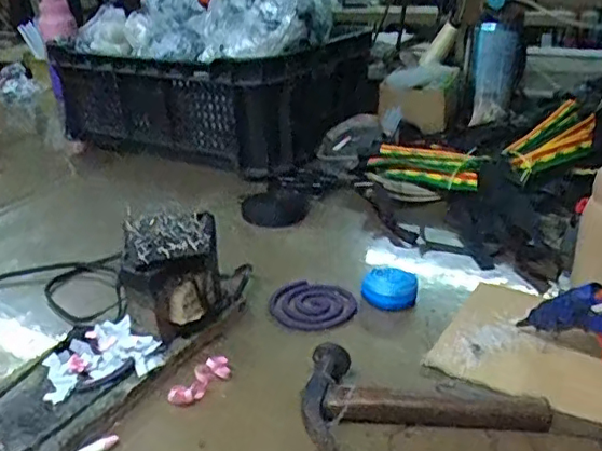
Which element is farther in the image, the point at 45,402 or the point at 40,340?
the point at 40,340

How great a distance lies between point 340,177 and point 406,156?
10.3 cm

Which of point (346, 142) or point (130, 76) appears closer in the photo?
point (346, 142)

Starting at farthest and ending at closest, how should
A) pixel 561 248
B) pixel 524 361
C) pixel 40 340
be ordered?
1. pixel 561 248
2. pixel 40 340
3. pixel 524 361

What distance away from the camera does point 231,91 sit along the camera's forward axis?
99.9 cm

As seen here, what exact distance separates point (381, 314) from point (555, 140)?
1.163ft

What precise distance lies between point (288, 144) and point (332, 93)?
0.490 ft

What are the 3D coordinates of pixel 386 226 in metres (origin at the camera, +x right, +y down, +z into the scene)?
(0.112, 0.001, 0.827)

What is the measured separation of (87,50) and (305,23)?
467 millimetres

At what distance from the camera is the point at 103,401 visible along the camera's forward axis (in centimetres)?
50.3

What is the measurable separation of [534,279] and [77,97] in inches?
39.11

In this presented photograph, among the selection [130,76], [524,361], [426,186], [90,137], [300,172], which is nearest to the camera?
[524,361]

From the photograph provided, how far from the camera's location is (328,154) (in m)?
1.03

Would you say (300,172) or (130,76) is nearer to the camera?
(300,172)

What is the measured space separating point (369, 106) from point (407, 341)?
2.080 feet

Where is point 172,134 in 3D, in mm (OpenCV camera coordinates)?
(-236, -167, 1157)

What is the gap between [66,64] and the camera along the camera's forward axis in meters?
1.28

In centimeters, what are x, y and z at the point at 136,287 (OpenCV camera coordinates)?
(-14.2, 5.4, 54.6)

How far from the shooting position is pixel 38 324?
63.6 cm

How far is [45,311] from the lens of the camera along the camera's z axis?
0.66 meters

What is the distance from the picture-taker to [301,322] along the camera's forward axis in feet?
2.08

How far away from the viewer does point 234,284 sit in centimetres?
70.3

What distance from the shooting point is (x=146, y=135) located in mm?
1195
